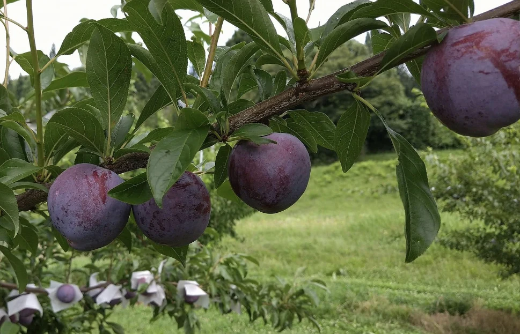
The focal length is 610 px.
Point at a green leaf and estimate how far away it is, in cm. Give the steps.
Position in the image: (414, 197)
Opposite edges: (373, 106), (425, 250)
Apparent size = √((425 - 373)² + (250 - 106)²) = 153 px
Real size ≈ 9.7 cm
Distance from the camera = focal length · real size / apparent size = 610 · 9.7 / 153 = 38.7 cm
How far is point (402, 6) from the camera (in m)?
0.367
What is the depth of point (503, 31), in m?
0.341
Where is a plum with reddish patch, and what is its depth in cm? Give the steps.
Position in the image: (87, 206)
Opposite edges: (74, 165), (100, 247)
Apparent size = √((100 - 74)² + (247 - 165)²) = 86 px
Real size ≈ 5.8 cm
Distance from the camera = focal length · real size / apparent size = 610 · 5.8 / 86 = 41.1 cm
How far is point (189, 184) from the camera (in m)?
0.424
